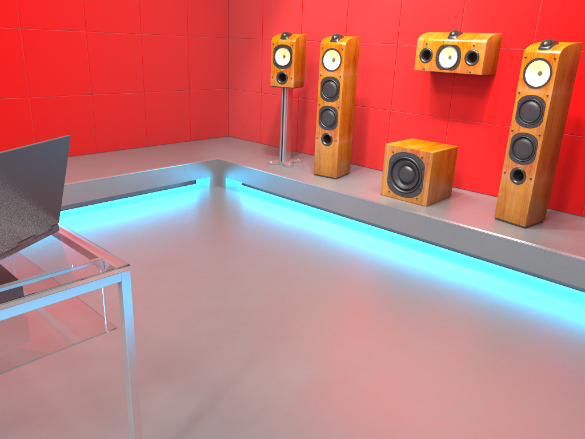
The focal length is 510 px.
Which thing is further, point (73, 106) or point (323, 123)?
point (73, 106)

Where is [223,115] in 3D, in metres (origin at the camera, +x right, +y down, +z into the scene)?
(-0.73, -1.10, 5.36)

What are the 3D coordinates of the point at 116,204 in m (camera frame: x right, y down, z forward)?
(-1.36, -0.12, 3.91)

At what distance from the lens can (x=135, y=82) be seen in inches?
179

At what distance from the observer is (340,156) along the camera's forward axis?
3.88 metres

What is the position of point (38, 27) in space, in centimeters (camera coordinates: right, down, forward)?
(-193, -146, 385)

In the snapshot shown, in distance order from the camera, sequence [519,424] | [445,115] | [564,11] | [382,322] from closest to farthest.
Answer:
[519,424] → [382,322] → [564,11] → [445,115]

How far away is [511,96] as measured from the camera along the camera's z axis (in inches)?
134

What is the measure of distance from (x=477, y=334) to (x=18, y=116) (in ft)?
11.8

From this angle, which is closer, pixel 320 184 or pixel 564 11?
pixel 564 11

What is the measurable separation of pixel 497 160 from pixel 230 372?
2509mm

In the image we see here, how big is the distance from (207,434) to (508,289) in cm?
187

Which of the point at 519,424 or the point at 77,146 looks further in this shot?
the point at 77,146

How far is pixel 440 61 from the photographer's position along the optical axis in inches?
136

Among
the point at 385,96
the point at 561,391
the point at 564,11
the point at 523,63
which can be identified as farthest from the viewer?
the point at 385,96

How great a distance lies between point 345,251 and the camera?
3.19m

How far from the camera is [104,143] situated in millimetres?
4468

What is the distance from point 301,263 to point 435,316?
33.7 inches

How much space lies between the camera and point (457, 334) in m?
2.32

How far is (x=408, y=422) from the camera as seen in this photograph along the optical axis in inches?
69.3

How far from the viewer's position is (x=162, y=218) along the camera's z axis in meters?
3.64

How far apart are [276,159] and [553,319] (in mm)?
2670

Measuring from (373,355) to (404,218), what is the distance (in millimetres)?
1309
